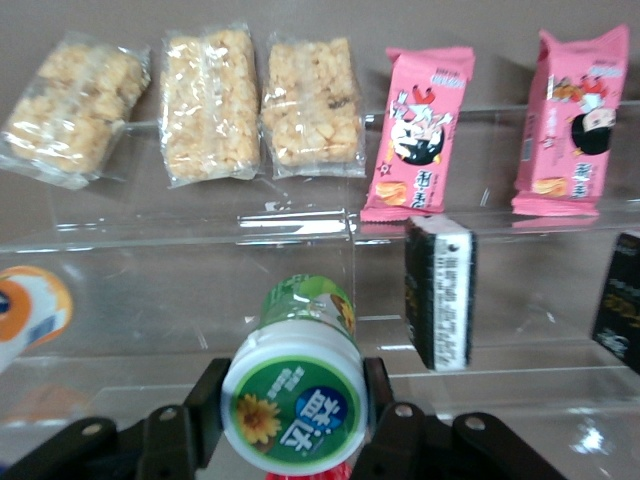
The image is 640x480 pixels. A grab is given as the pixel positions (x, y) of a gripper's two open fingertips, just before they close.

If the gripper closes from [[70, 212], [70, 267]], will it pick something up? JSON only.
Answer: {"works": false, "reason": "misses"}

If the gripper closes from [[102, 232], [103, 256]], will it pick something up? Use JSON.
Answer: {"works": true}

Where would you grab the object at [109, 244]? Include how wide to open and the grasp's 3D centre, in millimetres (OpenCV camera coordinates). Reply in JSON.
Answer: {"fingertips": [[112, 227], [116, 261]], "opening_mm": 29, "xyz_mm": [-178, 3, 325]}

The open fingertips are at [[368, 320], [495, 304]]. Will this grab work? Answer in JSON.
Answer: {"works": true}

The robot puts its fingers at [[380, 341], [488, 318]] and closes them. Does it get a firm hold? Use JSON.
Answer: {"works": true}

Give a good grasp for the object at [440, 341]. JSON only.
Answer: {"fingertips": [[390, 287], [477, 284]]}

